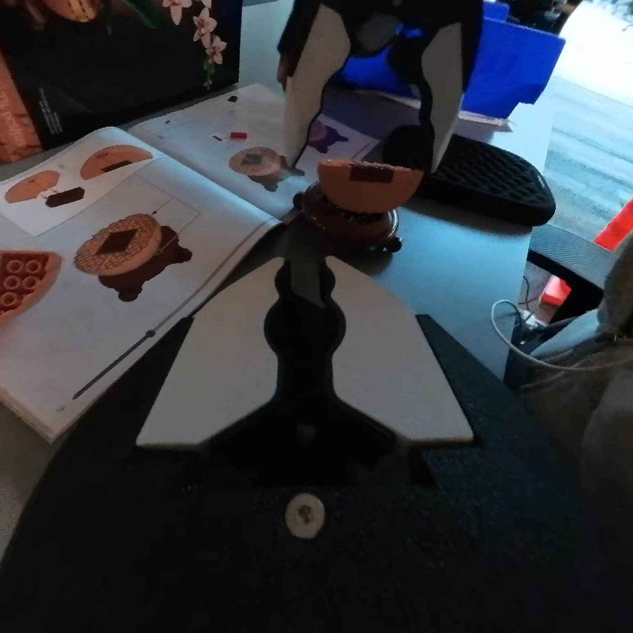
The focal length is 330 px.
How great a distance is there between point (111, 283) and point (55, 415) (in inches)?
3.11

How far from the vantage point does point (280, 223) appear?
0.819ft

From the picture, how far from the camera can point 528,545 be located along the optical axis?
0.167 ft

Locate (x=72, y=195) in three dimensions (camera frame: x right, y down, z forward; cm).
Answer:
(-17.7, -8.9, 22.8)

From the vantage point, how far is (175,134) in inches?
11.55

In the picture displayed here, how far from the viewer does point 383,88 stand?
0.44m

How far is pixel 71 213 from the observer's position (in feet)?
0.72

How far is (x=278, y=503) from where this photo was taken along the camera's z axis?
0.05 metres

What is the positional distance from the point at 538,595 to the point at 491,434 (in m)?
0.03

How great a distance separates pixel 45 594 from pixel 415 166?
0.36 meters

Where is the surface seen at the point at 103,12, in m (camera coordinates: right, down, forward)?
(-0.159, -0.227, 0.221)

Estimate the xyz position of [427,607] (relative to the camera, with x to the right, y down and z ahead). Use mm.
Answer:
(13, 35, 46)

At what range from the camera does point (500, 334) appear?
0.25 m

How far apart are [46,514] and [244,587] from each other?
1.40 inches

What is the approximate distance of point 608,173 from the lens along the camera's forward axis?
212.1 cm

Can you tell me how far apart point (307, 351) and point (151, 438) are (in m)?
0.13

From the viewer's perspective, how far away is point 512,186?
0.35 m

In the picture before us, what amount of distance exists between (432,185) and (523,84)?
258 mm
